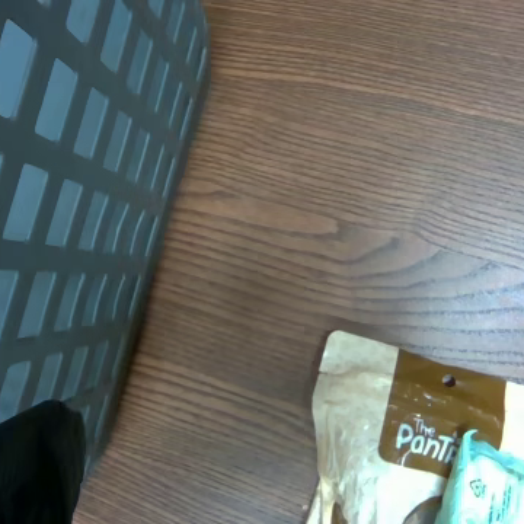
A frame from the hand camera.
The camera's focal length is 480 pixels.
Hooking the grey basket at (21, 102) and towing it rightward across the picture would take it which way, toward the centre or away from the centre?
toward the centre
To keep the part of the grey basket at (21, 102) in the shot while discarding one half, left or right, which half goes?
right
Is the right half of the image free of the part of the brown snack bag at (399, 402)?
no
